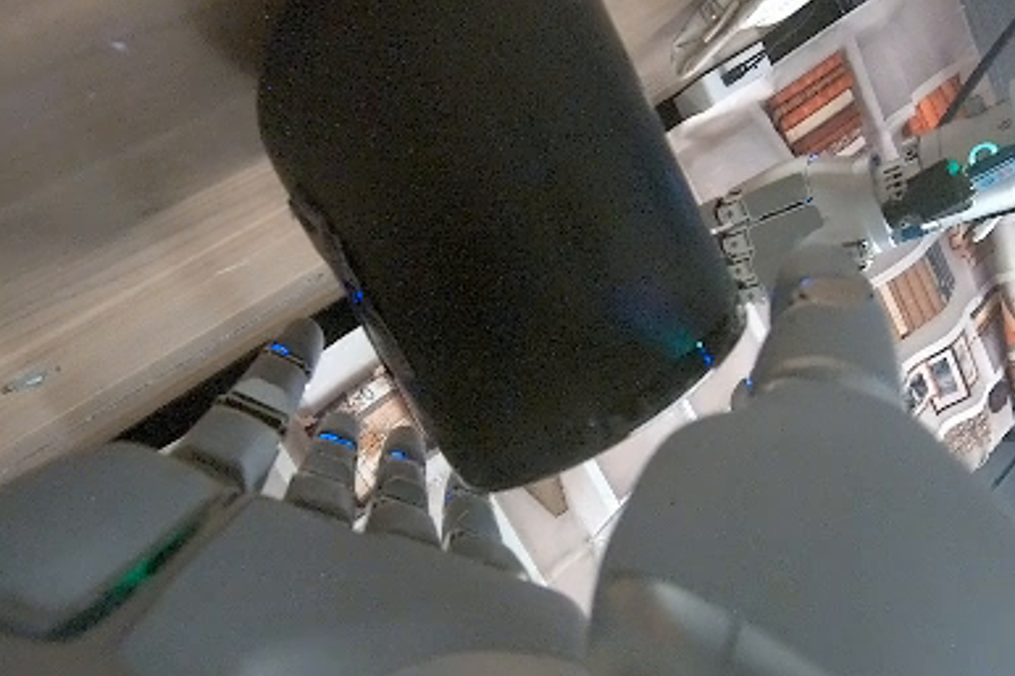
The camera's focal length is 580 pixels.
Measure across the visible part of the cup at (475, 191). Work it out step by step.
Real size ≈ 8.2 cm
Edge pixels: (332, 265), (647, 103)
Apparent size = √((647 - 332)² + (265 - 103)²) = 354 px
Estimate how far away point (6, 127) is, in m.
0.11
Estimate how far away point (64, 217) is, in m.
0.16
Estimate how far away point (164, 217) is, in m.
0.20
